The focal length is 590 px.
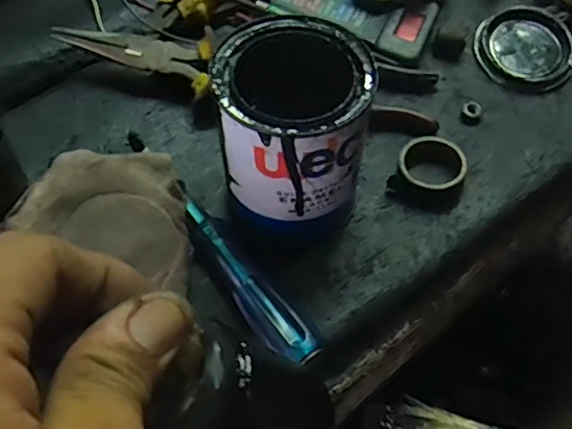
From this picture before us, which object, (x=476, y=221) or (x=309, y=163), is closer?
(x=309, y=163)

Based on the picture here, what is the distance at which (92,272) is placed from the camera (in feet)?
0.530

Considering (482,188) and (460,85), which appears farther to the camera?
(460,85)

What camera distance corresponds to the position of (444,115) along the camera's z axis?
0.418 metres

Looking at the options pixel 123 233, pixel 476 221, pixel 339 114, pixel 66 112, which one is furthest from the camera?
pixel 66 112

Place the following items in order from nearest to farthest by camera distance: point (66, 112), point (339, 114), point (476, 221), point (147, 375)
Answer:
point (147, 375), point (339, 114), point (476, 221), point (66, 112)

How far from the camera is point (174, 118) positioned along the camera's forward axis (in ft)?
1.335

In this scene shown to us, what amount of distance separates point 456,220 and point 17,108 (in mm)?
304

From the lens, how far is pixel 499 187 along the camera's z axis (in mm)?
378

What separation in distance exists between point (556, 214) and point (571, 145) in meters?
0.054

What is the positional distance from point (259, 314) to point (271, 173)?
74 mm

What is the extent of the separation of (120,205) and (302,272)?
112mm

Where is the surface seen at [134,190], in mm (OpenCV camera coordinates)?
(-87, -14, 343)

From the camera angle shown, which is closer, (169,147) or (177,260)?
(177,260)

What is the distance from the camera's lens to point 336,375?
0.338 meters

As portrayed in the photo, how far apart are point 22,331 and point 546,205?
14.48 inches

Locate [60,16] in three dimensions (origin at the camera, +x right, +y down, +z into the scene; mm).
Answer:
(-167, -147, 447)

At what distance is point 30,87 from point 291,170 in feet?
0.762

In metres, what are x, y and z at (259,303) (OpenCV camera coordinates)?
(-0.014, 0.047, 0.310)

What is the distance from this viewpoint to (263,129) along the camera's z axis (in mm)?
276

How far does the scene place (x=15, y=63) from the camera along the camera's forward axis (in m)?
0.428

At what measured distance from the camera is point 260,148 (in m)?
0.285

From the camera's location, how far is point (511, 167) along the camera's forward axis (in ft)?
1.272
